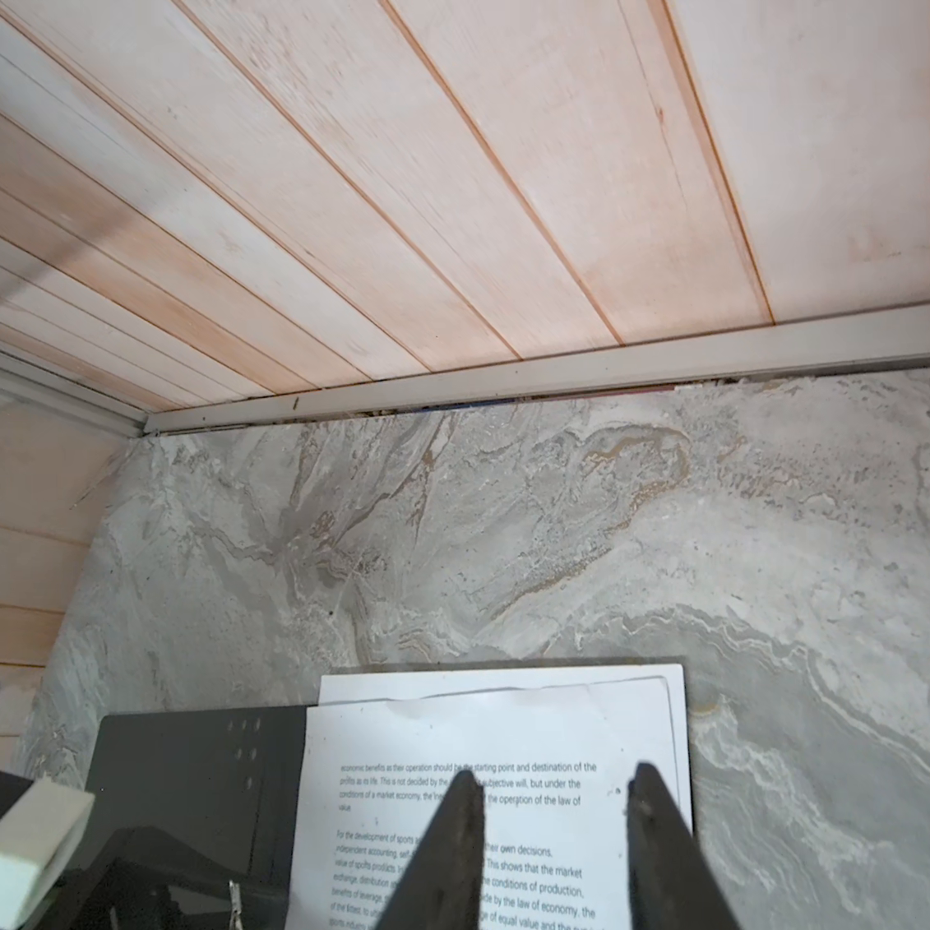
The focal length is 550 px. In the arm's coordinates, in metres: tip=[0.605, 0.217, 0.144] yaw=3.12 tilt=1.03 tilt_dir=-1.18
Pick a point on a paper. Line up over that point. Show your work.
Paper: at (553, 745)
Where the gripper would land: (742, 775)
Error right in the picture ~ -0.074 m
Error up in the picture ~ 0.009 m
Picture right, in the arm's axes = (cos(yaw), sin(yaw)) = (cos(3.12), sin(3.12)) = (-1.000, 0.022)
Picture up, in the arm's axes = (-sin(yaw), cos(yaw)) = (-0.022, -1.000)
Move = error right * picture right + error up * picture up = -0.074 * (-1.000, 0.022) + 0.009 * (-0.022, -1.000) = (0.074, -0.011) m
Goal = tip + move = (0.605, 0.217) + (0.074, -0.011) = (0.679, 0.206) m
Length of the move = sqrt(0.074**2 + (-0.011)**2) = 0.075 m
Lined up before the move (within 0.02 m)? 0.075 >= 0.02, so no
